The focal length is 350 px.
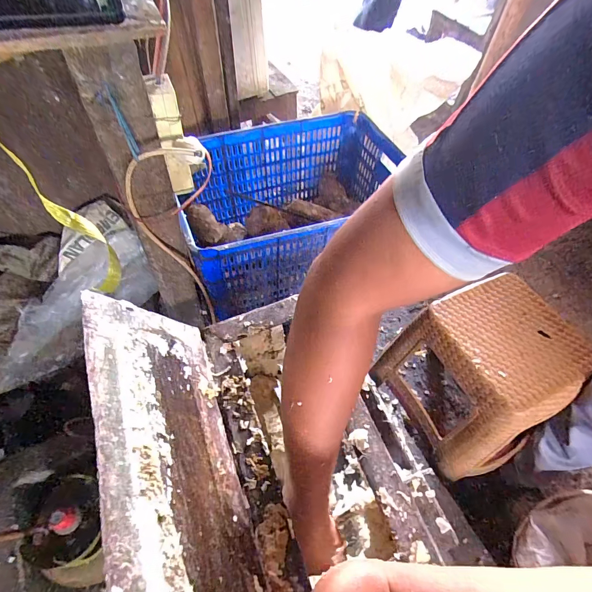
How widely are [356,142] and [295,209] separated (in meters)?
0.30

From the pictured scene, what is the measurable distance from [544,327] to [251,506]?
0.74 metres

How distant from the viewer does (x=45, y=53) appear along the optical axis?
0.41m

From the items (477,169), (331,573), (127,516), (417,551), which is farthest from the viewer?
(417,551)

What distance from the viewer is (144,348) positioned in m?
0.35

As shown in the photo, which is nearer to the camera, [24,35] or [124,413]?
[124,413]

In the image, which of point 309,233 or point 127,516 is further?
point 309,233

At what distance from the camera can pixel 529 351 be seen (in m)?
0.74

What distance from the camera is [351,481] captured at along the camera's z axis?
0.51m

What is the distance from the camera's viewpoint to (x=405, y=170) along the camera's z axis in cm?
25.5

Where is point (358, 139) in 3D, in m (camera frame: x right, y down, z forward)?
(0.197, -0.496, 1.111)

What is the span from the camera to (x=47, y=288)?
115.4cm

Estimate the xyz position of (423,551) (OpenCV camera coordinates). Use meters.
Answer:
(0.122, 0.245, 0.336)

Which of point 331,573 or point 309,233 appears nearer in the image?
point 331,573

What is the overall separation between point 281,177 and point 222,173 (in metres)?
0.20

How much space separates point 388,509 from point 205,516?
0.18 metres

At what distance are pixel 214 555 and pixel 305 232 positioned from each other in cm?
59.7

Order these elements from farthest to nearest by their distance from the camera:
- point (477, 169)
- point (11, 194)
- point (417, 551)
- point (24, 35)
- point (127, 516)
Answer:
point (11, 194) → point (24, 35) → point (417, 551) → point (127, 516) → point (477, 169)

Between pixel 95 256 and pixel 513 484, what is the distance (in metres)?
1.48

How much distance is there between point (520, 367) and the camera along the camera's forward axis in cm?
71.8

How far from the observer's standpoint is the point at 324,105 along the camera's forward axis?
116.2 cm

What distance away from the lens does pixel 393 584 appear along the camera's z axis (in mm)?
274

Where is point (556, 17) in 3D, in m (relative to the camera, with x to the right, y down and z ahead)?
(0.123, -0.132, 0.166)
